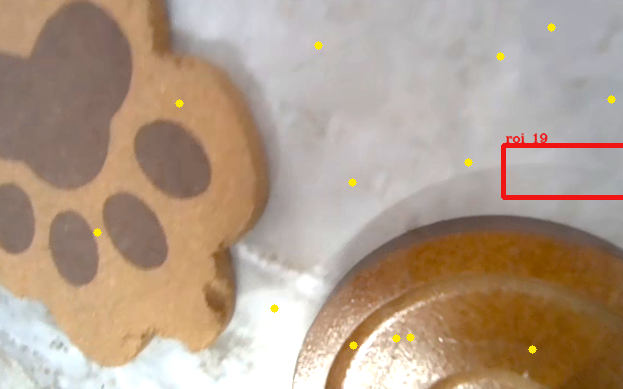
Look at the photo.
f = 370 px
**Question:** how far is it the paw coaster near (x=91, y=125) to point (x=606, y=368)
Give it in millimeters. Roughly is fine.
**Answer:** approx. 146 millimetres

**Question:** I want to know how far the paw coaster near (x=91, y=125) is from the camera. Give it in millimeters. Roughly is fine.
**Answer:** approx. 118 millimetres

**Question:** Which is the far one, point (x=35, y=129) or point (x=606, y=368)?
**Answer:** point (x=35, y=129)

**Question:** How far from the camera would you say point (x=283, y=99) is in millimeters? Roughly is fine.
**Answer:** approx. 101 millimetres

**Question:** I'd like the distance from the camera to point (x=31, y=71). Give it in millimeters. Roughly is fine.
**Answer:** approx. 121 millimetres

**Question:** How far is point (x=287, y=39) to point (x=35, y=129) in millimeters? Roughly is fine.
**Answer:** approx. 85 millimetres

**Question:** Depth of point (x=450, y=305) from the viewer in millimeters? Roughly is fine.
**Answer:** approx. 85 millimetres

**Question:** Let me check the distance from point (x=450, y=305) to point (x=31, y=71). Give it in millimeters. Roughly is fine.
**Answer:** approx. 134 millimetres

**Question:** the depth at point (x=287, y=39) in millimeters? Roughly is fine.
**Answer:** approx. 97 millimetres

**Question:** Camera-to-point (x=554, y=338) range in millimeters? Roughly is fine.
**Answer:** approx. 79 millimetres

